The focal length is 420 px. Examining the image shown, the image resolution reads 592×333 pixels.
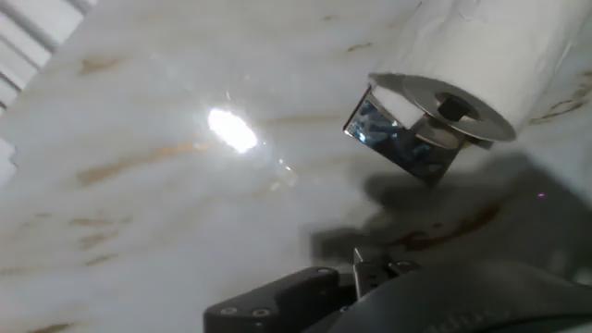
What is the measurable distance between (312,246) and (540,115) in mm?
237

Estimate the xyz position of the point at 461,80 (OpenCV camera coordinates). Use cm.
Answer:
(10.0, -5.6, 26.4)

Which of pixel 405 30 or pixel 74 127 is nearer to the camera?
pixel 405 30

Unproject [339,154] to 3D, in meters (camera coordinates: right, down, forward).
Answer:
(0.033, -0.012, 0.374)

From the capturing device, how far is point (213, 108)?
1.213 feet

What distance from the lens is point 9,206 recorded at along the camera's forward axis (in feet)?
1.201

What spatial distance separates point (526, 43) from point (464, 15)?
0.043 m

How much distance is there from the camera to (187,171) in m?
0.371

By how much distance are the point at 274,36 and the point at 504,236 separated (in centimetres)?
27.5

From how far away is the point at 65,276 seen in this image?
14.51 inches

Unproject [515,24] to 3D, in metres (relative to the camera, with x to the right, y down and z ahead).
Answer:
(0.134, -0.090, 0.264)

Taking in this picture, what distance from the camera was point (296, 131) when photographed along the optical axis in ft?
1.220

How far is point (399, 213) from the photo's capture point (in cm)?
37.8

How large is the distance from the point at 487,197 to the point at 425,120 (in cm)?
9.1

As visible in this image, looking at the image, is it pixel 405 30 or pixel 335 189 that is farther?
pixel 335 189

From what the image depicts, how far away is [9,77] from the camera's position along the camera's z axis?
0.364 metres

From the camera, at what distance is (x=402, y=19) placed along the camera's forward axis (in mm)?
372

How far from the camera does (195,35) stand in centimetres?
36.7

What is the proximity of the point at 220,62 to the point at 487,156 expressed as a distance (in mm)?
253

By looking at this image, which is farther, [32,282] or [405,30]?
[32,282]

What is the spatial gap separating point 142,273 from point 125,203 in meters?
0.064
